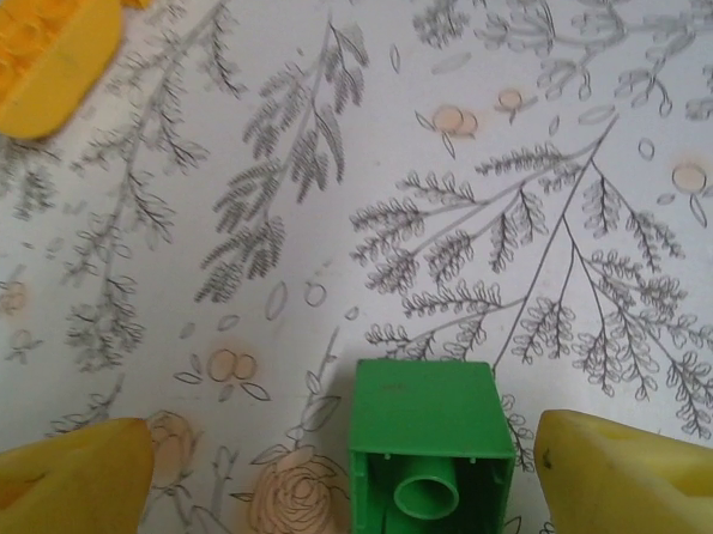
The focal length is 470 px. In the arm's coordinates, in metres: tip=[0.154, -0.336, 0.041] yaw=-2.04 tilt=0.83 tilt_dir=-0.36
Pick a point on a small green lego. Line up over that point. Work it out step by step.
Small green lego: pixel (429, 471)
Going straight down, the gripper lands at: (342, 438)
Offset right in the image ≈ 0.017 m
Offset up in the image ≈ -0.006 m
Image right, in the arm's axes = (cos(yaw), sin(yaw)) = (cos(-2.04), sin(-2.04)) = (-0.452, -0.892)
Image up, in the arm's axes = (-sin(yaw), cos(yaw)) = (0.892, -0.452)
Move = offset right * image right + offset up * image up = 0.017 * (-0.452, -0.892) + (-0.006) * (0.892, -0.452) = (-0.013, -0.012) m
Goal = tip + move = (0.154, -0.336) + (-0.013, -0.012) = (0.141, -0.348) m
Length of the move = sqrt((-0.013)^2 + (-0.012)^2) = 0.018 m
Already lined up (within 0.02 m)? 0.018 < 0.02, so yes
